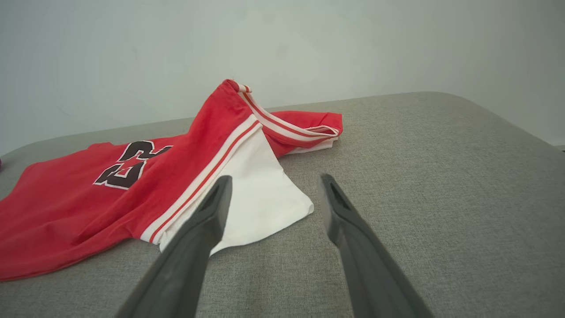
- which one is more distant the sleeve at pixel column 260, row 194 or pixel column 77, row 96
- Pixel column 77, row 96.
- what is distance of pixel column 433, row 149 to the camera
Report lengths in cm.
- Roughly 24.8 centimetres.
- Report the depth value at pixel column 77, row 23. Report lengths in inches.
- Roughly 19.1 inches.
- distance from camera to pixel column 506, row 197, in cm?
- Roughly 18.4 centimetres.
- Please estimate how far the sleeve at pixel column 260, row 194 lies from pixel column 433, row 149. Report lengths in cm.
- Roughly 20.4 centimetres.
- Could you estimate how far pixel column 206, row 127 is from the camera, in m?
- Roughly 0.234 metres.
